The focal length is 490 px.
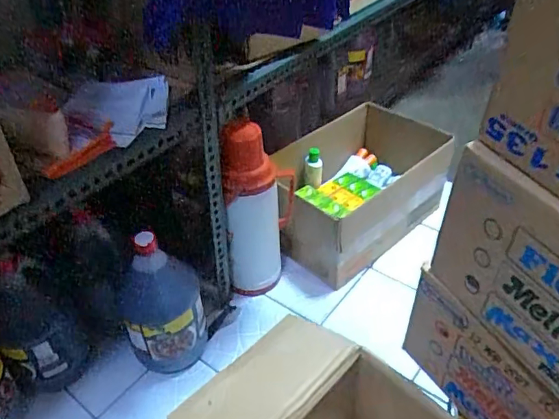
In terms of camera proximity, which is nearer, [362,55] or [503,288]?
[503,288]

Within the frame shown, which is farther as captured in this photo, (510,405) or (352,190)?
(352,190)

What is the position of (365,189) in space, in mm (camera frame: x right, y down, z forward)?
(199, -46, 1161)

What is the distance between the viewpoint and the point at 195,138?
72.6cm

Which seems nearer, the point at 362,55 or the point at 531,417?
the point at 531,417

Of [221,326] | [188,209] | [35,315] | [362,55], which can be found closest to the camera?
[35,315]

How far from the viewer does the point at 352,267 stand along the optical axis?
3.629ft

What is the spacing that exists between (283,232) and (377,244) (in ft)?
0.708

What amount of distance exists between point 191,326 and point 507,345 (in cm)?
56.8

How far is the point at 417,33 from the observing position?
4.094 feet

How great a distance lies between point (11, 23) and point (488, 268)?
557 mm

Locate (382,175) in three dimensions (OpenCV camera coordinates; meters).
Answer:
(0.263, -0.088, 1.278)

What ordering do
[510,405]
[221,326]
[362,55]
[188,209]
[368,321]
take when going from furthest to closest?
[362,55] → [368,321] → [221,326] → [188,209] → [510,405]

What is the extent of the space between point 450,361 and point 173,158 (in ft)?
1.608

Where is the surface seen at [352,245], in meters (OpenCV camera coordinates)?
(0.149, 0.074, 1.010)

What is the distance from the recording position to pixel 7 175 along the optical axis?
52.2cm

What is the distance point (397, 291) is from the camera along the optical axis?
1.108m

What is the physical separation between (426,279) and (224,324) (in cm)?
58.0

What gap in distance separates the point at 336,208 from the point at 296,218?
146 mm

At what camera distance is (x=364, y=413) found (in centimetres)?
55.1

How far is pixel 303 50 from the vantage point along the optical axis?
36.27 inches

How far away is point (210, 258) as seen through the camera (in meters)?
0.980

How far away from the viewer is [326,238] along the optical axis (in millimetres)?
1024
